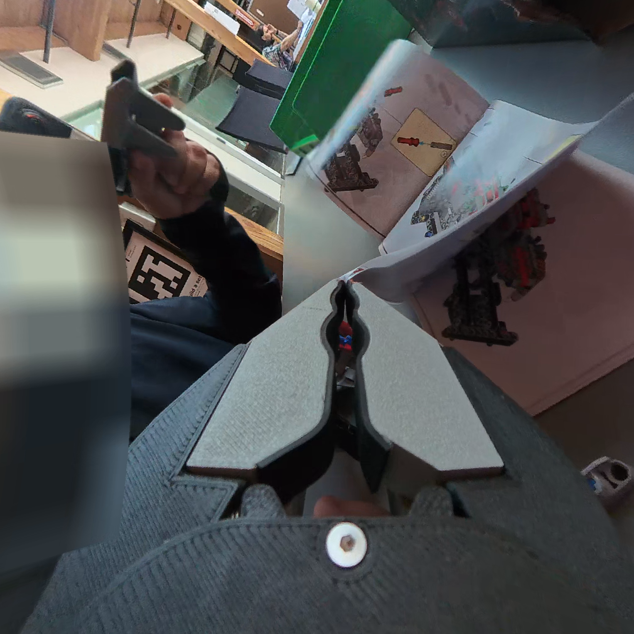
### Quick sanity check: pixel (558, 271) more than 30 centimetres out from the camera?
No

### Quick sanity check: pixel (592, 615) more than 1.8 centimetres out from the camera?
Yes

### Quick sanity check: pixel (116, 74) more than 20 centimetres out from the camera?
Yes

### Quick sanity check: pixel (617, 355) more than 5 centimetres out from the camera?
Yes

### Quick sanity check: pixel (242, 246) more than 27 centimetres out from the camera?
Yes

### Quick sanity check: pixel (523, 85) more than 50 centimetres out from the camera?
No

### At what distance from the camera does pixel (215, 415) appear?
7.7 centimetres

### Calculate the distance from pixel (116, 74) to pixel (617, 355).
36.9 centimetres

